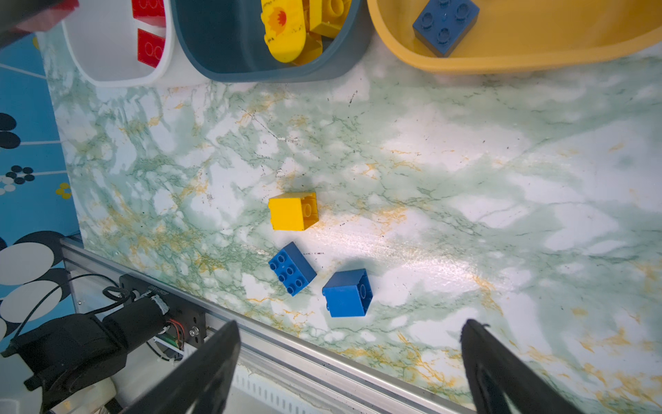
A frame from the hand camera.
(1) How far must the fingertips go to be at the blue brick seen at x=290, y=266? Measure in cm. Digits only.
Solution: 17.8
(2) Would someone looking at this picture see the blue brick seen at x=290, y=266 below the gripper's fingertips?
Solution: No.
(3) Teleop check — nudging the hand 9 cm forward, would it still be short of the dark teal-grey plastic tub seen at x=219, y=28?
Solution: Yes.
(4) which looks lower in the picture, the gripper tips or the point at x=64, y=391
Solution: The point at x=64, y=391.
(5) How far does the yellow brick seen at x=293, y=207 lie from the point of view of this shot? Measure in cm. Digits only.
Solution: 23.0
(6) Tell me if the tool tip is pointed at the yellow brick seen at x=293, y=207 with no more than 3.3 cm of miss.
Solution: No.
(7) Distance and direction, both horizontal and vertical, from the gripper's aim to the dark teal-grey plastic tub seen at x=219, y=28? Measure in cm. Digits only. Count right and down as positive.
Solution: (-11.9, -12.7)
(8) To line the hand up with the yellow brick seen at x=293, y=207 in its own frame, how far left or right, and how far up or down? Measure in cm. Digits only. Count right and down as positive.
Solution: (-5.2, 2.1)
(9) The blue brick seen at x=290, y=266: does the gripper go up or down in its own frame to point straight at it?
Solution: down
